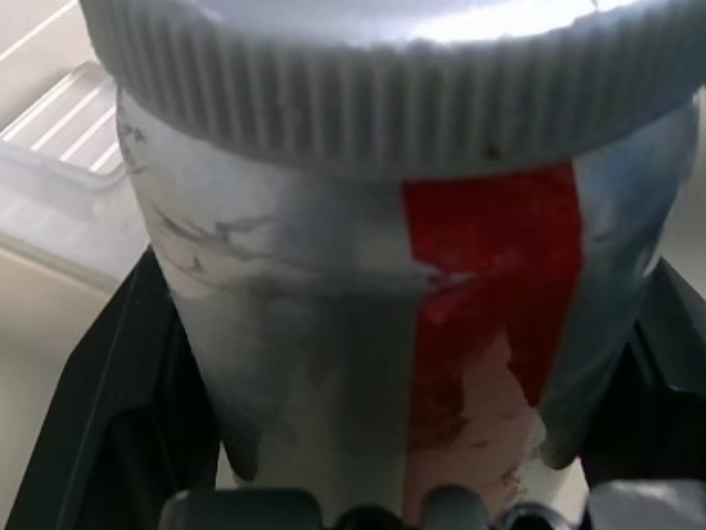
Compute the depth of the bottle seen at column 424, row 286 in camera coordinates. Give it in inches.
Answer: 2.4
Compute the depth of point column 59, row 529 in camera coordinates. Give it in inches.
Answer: 2.7
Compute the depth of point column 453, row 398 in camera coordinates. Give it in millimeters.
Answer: 73
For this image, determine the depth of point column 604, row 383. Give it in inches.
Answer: 3.4
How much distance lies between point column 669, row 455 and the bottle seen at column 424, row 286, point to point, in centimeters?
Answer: 4.2
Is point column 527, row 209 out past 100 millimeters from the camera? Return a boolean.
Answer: false
